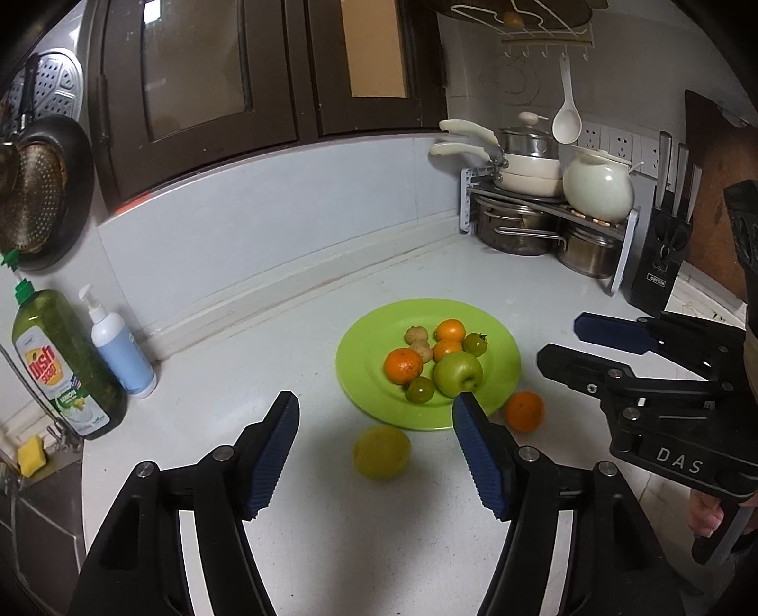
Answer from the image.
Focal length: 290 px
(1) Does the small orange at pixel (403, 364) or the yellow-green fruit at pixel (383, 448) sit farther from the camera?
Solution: The more distant is the small orange.
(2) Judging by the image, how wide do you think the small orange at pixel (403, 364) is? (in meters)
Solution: Around 0.041 meters, I'd say.
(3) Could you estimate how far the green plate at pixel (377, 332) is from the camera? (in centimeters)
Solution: That's 38.7 centimeters.
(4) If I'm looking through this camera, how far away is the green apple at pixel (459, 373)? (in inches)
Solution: 10.8 inches from the camera.
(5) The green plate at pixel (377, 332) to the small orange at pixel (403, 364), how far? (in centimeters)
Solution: Straight line: 9.5 centimeters.
